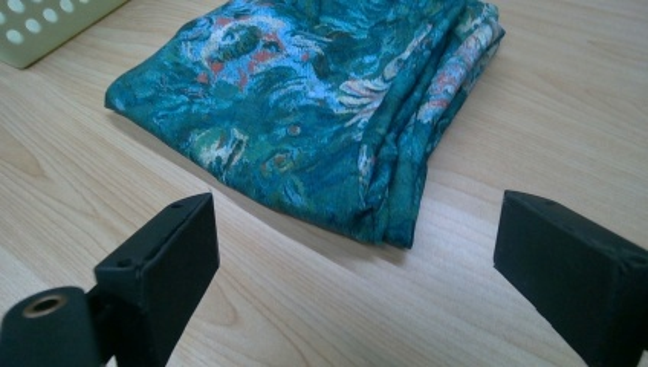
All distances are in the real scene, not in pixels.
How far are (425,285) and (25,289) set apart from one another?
0.20 metres

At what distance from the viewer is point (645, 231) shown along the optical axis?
0.17m

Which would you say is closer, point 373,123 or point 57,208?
point 373,123

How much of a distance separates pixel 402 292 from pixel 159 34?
0.27 meters

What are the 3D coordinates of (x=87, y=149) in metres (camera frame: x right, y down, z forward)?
(-0.152, -0.022, 0.212)

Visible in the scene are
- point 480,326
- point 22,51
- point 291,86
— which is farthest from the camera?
point 22,51

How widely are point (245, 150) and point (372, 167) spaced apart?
7.6 cm

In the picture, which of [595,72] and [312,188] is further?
[595,72]

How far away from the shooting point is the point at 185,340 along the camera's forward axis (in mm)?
152

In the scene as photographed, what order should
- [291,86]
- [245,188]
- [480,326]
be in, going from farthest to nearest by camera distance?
1. [291,86]
2. [245,188]
3. [480,326]

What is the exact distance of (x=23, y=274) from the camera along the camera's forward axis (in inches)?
6.73

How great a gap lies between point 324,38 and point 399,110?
9.5 cm

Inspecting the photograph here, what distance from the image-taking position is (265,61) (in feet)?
0.74

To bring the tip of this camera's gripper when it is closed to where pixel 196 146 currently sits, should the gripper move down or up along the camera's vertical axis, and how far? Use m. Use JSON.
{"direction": "up", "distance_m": 0.028}

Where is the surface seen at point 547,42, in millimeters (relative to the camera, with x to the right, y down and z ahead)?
(170, -107, 250)

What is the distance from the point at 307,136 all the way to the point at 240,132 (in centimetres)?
4.0

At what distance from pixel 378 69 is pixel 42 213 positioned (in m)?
0.22

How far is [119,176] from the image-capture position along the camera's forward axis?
200 millimetres

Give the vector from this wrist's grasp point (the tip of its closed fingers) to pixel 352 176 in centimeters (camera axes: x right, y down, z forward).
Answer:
(0.5, -1.0, 4.2)

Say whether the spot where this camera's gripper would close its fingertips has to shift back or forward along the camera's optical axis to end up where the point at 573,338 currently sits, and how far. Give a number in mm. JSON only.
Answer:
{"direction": "back", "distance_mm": 46}

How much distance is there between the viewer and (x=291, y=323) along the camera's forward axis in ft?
0.51

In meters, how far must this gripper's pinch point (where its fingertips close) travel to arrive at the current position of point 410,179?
0.06

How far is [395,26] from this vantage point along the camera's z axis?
22.7cm

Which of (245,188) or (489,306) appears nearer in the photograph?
(489,306)

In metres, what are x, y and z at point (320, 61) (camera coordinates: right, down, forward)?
(-0.002, -0.082, 0.223)

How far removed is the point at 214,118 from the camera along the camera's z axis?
0.667 feet

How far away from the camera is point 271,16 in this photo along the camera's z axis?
233 millimetres
